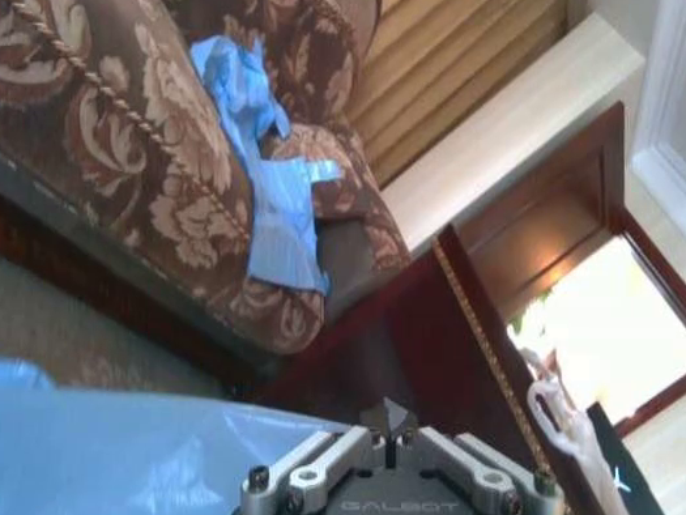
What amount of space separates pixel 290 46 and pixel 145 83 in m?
0.82

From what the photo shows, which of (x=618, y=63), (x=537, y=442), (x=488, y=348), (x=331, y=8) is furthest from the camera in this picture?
(x=618, y=63)

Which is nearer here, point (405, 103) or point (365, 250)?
point (365, 250)

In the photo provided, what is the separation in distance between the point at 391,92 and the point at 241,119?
6.738 feet

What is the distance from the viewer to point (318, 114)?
5.511 feet

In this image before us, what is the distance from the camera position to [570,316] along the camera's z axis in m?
3.01

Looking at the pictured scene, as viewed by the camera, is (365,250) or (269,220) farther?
(365,250)

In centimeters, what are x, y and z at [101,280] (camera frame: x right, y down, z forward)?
(-52.7, 3.8, 95.3)

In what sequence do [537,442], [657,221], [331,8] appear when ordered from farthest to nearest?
[657,221], [331,8], [537,442]

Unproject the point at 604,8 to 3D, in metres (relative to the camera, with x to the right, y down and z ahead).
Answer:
(1.694, -1.209, 2.697)

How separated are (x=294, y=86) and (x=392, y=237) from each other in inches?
21.21

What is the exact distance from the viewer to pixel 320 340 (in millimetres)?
782

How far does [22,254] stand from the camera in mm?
839

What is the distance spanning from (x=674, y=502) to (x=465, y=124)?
7.177ft

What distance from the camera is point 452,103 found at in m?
3.32

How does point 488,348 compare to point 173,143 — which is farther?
point 173,143

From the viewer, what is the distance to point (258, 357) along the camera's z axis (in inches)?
54.14

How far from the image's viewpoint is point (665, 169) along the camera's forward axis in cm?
287.7

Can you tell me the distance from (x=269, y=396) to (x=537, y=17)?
322.8 cm

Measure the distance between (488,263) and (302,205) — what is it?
6.375 feet

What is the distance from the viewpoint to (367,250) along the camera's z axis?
1.39 meters

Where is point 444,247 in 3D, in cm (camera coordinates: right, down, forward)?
(18.6, -1.3, 76.5)

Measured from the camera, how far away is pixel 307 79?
158.6 cm
